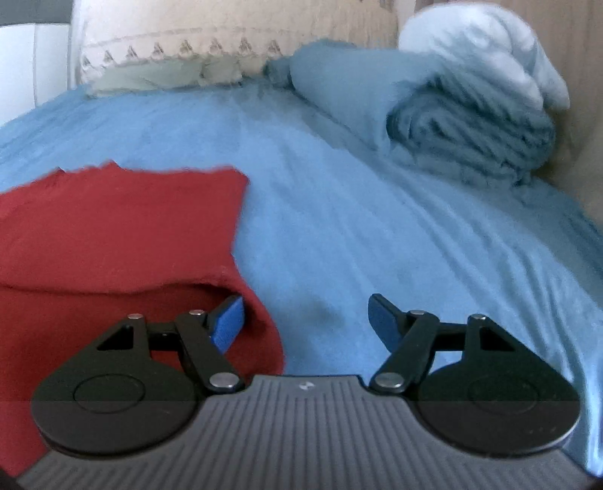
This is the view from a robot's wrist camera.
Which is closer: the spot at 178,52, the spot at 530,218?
spot at 530,218
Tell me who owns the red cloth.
The photo doesn't show who owns the red cloth, so I can't tell.
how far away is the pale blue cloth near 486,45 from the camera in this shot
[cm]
33.3
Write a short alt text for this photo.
A black gripper with blue-tipped fingers reaches over a bed where a red cloth lies near rolled-up bedding.
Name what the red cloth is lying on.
The blue sheet on the bed.
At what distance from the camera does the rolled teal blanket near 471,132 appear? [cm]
39.9
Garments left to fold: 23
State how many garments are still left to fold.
There are 23 garments left to fold.
